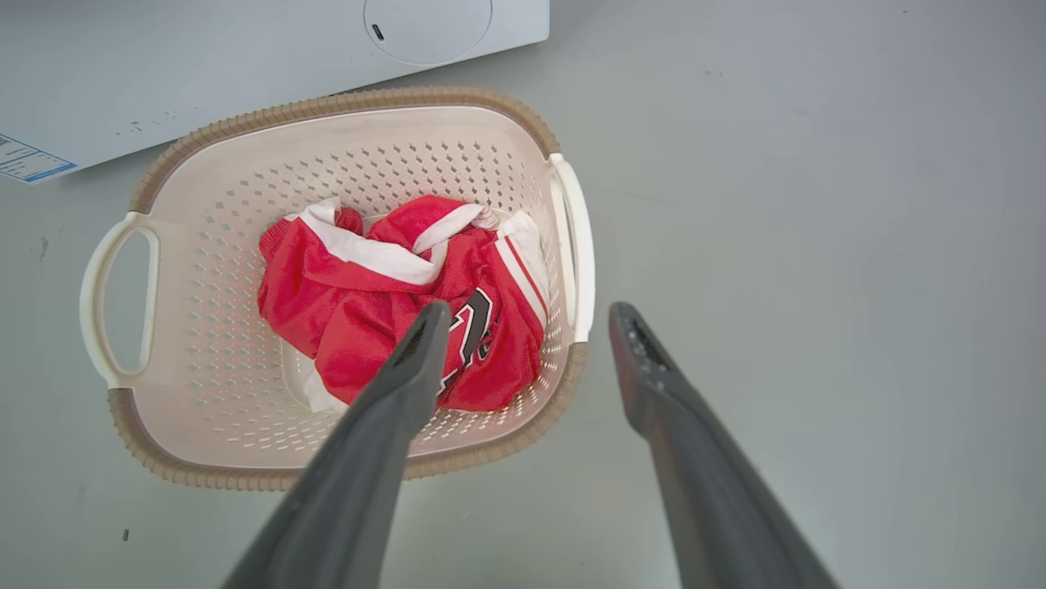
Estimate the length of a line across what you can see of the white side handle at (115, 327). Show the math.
Real span ≈ 11.0 cm
Endpoints: (112, 387), (123, 219)
Span in the image = √((123 − 112)² + (387 − 219)²) = 168 px
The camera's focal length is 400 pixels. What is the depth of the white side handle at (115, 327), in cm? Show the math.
Depth = focal length × real span / span in the image = 400 × 11.0 / 168 = 26.2 cm
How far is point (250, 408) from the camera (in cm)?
32.0
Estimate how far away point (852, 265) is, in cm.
37.6
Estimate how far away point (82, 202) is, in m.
0.45
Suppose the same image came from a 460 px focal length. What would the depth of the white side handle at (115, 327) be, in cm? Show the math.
Depth = focal length × real span / span in the image = 460 × 11.0 / 168 = 30.1 cm
